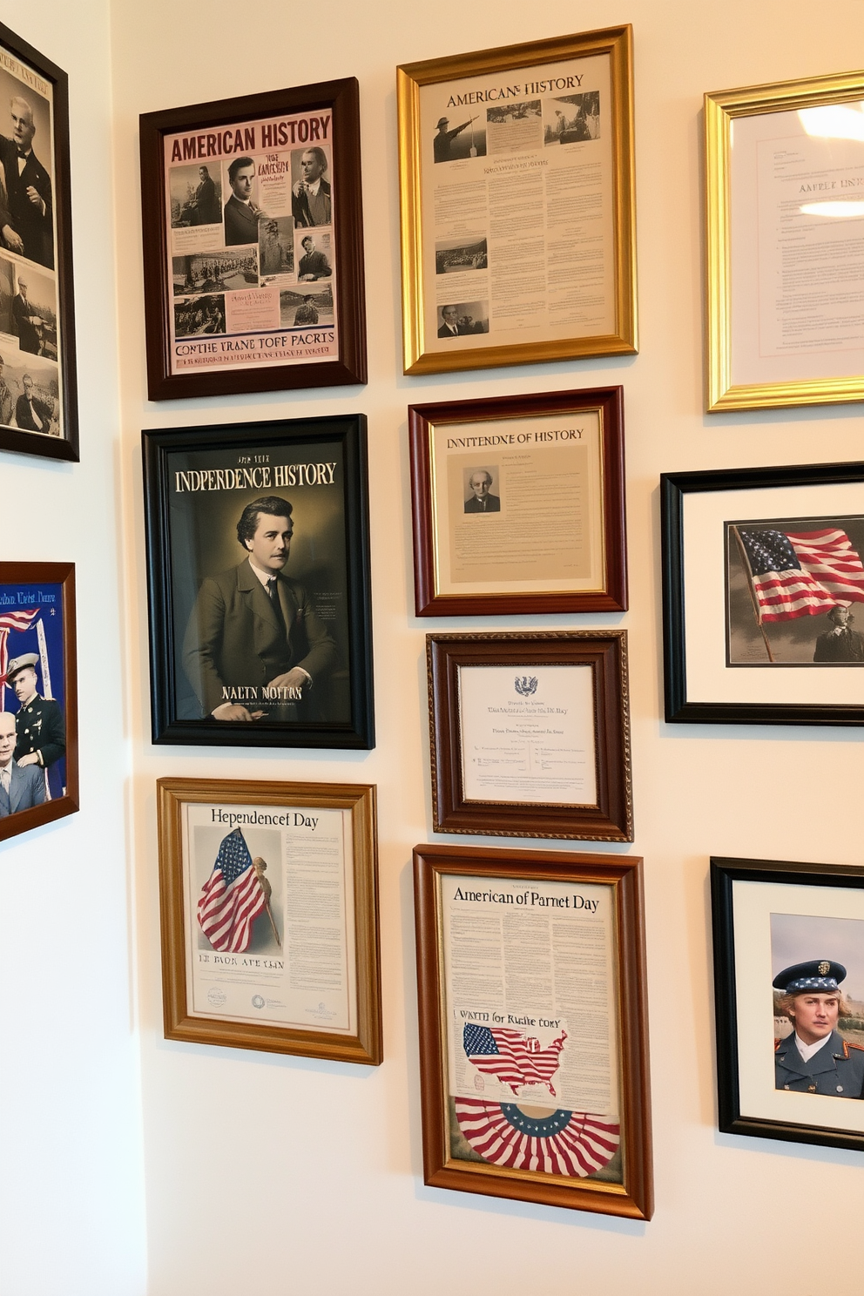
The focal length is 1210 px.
depth reading for the spot at pixel <540, 1051> ... 1.51 m
the gold picture frame at <526, 151> range from camera ... 1.46 m
range to the spot at pixel <317, 418> ... 1.54 m
depth to the black and white photograph at <260, 584> ... 1.58 m
camera depth of the dark wood picture frame at <627, 1027> ... 1.47 m
the spot at pixel <165, 419> observed depth ... 1.62 m
distance from the gold picture frame at <526, 151> to the black and white photograph at <260, 584> ... 0.63 m
the spot at pixel <462, 35> observed depth ... 1.48 m
